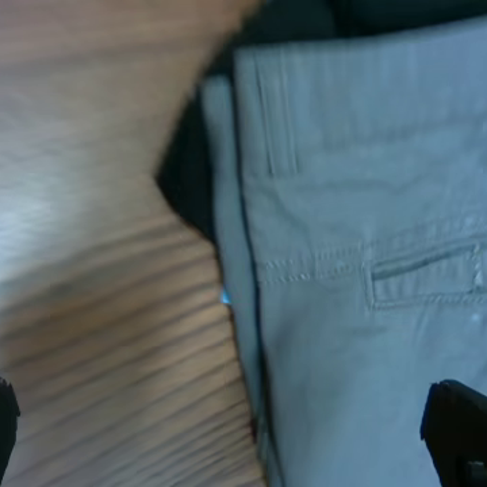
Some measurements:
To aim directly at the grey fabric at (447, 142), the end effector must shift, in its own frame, up.
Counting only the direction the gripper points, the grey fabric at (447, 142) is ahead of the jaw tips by 12.9 cm.
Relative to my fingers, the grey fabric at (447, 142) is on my right.
